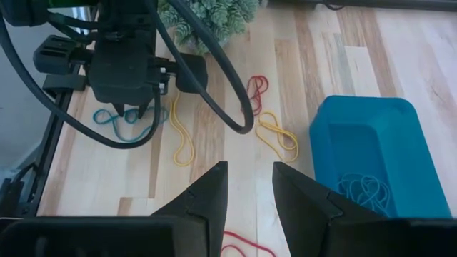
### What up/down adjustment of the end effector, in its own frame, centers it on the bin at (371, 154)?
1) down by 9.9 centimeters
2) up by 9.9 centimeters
1) down by 9.9 centimeters

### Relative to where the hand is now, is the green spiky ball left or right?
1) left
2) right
1) left

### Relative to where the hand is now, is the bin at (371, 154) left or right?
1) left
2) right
2) right

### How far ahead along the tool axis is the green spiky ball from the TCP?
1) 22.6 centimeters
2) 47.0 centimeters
1) 22.6 centimeters

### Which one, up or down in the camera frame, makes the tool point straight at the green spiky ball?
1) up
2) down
1) up

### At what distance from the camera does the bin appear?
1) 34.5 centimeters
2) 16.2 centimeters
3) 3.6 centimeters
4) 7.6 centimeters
1) 34.5 centimeters

